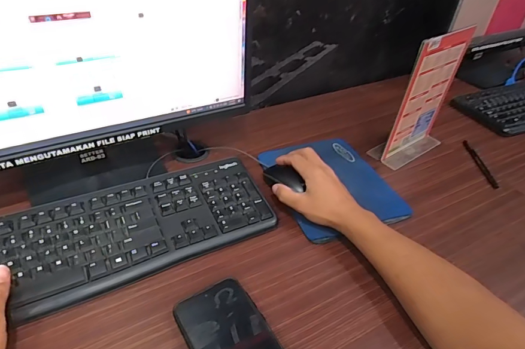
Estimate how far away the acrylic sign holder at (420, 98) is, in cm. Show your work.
Opposite edges: (466, 28), (393, 170)
Real span ≈ 26.9 cm
Span in pixels = √((466 − 393)² + (170 − 28)²) = 160 px
Focal length ≈ 360 px
Distance from the camera = focal length × real span ÷ span in pixels = 360 × 26.9 ÷ 160 = 60.5 cm
